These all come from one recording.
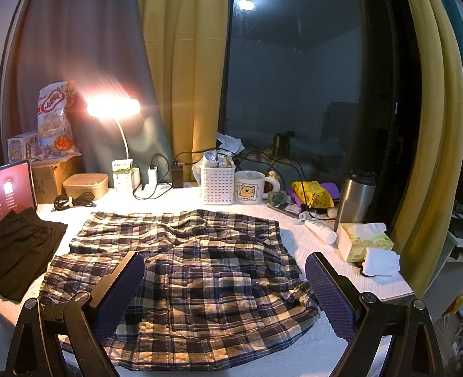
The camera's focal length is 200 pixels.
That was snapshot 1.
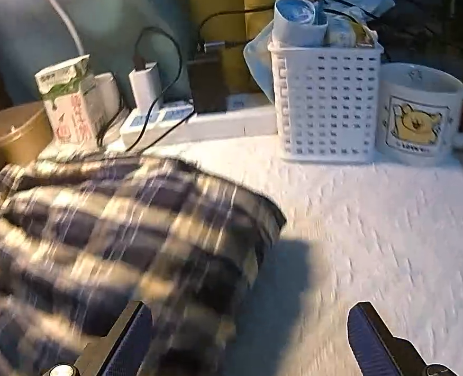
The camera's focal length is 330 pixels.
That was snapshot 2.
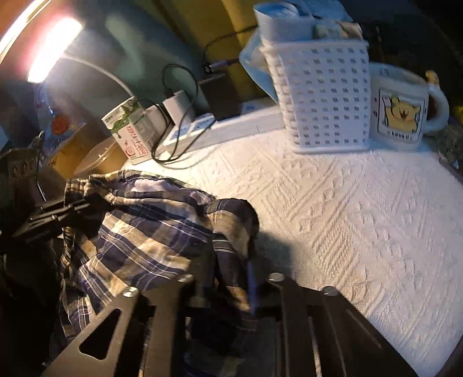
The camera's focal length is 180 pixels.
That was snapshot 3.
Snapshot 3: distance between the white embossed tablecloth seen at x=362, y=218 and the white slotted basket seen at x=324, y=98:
4 inches
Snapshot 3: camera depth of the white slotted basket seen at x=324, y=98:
5 inches
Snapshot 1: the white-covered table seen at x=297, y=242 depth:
17 inches
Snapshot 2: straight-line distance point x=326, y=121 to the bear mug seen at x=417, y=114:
3 inches
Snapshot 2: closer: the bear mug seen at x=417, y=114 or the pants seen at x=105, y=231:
the pants
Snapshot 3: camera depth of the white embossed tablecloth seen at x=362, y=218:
4 inches
